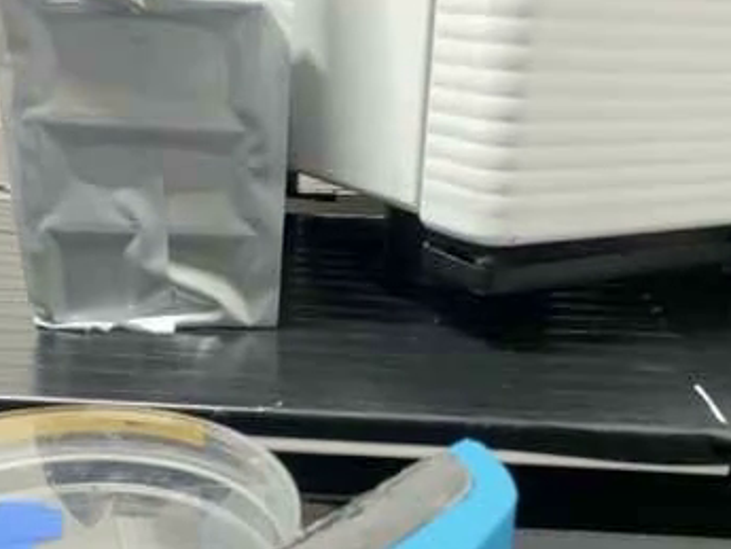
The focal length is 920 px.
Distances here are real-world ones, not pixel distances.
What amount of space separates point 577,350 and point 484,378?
0.148ft

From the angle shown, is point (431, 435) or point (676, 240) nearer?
point (431, 435)

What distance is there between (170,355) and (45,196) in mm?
69

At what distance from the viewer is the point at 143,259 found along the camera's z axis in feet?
1.082

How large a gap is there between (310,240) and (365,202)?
0.292ft

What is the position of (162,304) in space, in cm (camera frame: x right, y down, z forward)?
(-7.4, 1.1, 33.5)

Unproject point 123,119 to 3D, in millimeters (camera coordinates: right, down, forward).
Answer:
(-81, -51, 316)

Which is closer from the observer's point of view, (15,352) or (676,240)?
(15,352)

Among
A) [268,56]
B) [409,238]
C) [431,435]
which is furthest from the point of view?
[409,238]

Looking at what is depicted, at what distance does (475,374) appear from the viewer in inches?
11.86

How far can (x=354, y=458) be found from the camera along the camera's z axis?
268 mm

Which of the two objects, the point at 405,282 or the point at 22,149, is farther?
the point at 405,282

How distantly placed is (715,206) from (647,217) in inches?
1.30

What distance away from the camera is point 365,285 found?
390mm

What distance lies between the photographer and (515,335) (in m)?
0.336

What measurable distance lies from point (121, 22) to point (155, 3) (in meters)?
0.013

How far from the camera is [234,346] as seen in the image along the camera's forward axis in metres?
0.320

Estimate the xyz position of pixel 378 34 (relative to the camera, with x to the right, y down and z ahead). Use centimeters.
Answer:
(0.5, -8.6, 34.2)

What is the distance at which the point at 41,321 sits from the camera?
0.334 m

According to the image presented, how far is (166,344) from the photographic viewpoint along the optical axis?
32.1cm

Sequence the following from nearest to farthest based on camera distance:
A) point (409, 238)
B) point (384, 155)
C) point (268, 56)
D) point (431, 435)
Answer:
1. point (431, 435)
2. point (268, 56)
3. point (384, 155)
4. point (409, 238)

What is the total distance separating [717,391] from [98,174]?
0.217 m

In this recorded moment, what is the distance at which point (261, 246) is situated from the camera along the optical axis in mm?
329
